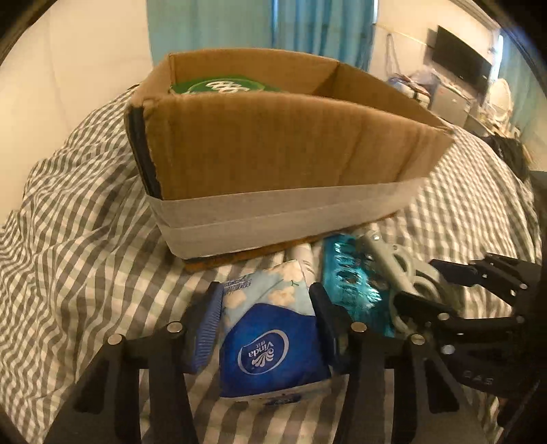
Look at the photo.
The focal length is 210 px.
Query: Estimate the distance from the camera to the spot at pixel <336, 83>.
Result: about 21.0 cm
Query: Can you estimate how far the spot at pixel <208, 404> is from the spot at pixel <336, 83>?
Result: about 34.2 cm
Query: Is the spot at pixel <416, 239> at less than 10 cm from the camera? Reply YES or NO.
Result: NO
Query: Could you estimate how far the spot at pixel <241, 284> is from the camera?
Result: about 11.1 cm
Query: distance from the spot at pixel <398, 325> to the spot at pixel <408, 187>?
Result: about 10.1 cm
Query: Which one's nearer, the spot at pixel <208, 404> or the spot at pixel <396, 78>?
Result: the spot at pixel <208, 404>
